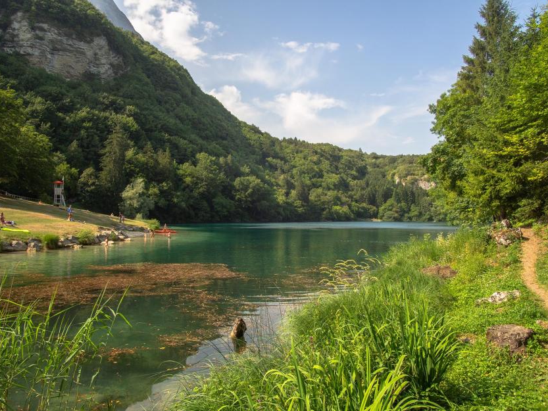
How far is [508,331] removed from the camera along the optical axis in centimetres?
628

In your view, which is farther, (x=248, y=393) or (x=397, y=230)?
(x=397, y=230)

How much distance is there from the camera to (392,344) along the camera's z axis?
4.30m

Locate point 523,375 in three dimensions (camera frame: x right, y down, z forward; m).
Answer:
(3.78, 2.57, 5.21)

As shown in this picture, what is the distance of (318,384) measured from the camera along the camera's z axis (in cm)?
353

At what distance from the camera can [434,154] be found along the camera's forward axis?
25474 mm

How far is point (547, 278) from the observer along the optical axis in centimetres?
903

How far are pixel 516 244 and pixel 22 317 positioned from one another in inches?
572

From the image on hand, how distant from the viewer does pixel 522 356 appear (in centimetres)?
576

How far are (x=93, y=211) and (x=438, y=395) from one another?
250 feet

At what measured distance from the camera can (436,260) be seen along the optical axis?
51.2 feet

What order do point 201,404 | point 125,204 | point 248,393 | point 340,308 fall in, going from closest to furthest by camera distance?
1. point 248,393
2. point 201,404
3. point 340,308
4. point 125,204

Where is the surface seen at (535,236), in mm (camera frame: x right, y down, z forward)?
(10194, 1208, 13413)

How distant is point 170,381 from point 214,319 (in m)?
4.38

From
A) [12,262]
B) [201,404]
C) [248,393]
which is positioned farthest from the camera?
[12,262]

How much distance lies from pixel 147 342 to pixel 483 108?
22924 mm

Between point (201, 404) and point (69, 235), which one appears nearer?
point (201, 404)

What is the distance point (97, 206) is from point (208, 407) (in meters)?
75.9

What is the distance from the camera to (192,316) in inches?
476

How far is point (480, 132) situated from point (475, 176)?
8.99 feet

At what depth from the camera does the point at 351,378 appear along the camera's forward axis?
334 centimetres

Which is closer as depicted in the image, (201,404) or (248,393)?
(248,393)

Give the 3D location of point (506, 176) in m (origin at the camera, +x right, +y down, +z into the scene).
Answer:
(10.62, -1.32, 15.71)
